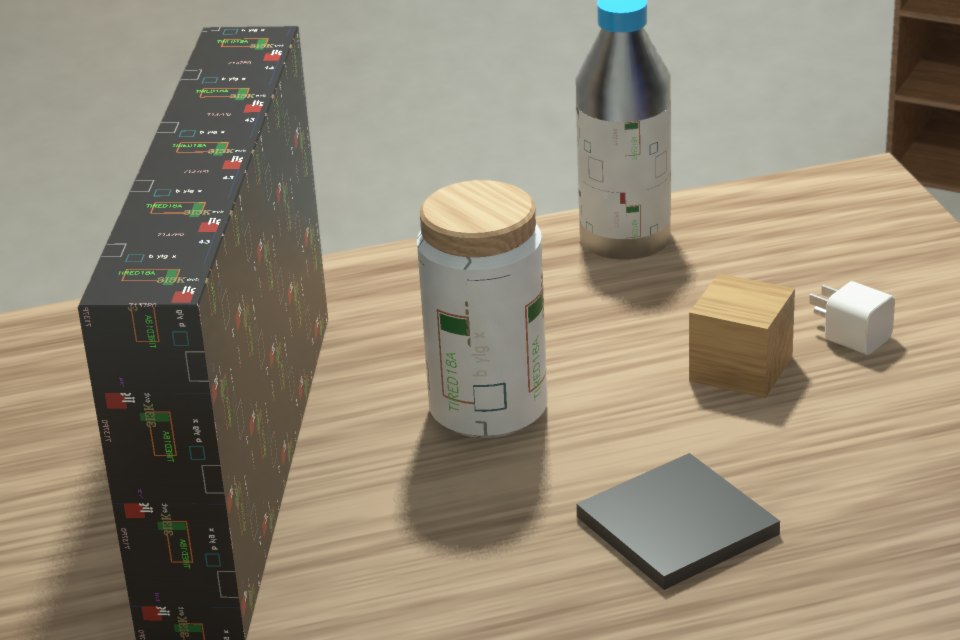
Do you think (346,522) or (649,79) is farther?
(649,79)

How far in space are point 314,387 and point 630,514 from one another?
0.229m

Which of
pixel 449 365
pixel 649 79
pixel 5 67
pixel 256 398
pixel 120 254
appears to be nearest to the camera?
pixel 120 254

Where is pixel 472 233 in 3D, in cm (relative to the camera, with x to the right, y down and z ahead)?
(-0.4, -4.6, 111.0)

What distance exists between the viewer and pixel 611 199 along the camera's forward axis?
1.320 m

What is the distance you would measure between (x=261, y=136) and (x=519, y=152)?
2302 millimetres

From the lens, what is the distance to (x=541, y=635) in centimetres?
103.6

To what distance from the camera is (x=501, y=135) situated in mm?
3426

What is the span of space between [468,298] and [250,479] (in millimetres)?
159

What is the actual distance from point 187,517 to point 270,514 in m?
0.110

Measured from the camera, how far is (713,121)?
3.432m

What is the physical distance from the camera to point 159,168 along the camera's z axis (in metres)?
1.051

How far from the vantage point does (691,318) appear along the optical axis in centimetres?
119.7

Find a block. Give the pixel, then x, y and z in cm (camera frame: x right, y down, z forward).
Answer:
(741, 335), at (14.7, 0.9, 118.7)

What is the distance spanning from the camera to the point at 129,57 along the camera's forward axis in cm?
375.6

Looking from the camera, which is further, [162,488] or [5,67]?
[5,67]

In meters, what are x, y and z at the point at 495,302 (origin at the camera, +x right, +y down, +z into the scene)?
(0.008, -0.009, 1.128)

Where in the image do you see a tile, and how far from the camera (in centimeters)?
(677, 520), 109.4 centimeters

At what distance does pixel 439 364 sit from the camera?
1.161 meters
